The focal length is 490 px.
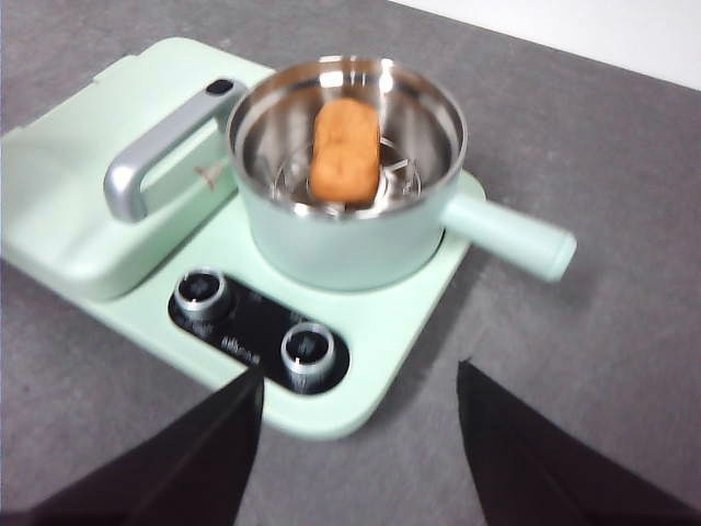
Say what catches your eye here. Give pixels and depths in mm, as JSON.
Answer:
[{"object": "grill cover", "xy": [66, 186], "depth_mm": 362}, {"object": "green cooker", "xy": [408, 330], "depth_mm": 333}]

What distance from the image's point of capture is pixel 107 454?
1.102ft

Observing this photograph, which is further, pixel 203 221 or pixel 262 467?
pixel 203 221

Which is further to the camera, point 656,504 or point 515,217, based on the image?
point 515,217

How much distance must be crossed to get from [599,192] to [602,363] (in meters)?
0.186

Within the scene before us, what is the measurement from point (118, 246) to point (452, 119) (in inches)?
9.33

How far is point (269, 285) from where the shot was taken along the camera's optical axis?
35.3cm

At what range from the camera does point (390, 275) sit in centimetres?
34.2

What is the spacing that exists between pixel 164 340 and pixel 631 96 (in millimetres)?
562

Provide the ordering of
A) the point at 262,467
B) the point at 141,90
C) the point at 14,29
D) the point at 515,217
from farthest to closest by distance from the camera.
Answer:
the point at 14,29, the point at 141,90, the point at 262,467, the point at 515,217

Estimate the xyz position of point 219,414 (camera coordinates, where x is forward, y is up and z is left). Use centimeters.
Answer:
(9.4, -2.9, 2.6)

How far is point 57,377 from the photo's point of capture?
368 mm

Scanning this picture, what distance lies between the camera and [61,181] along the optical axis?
0.365m

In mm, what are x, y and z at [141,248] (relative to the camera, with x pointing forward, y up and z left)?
(339, 9, 149)

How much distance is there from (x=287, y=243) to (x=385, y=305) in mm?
81

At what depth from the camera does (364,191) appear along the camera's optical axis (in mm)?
334

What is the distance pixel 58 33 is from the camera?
641mm

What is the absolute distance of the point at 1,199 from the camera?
0.355m
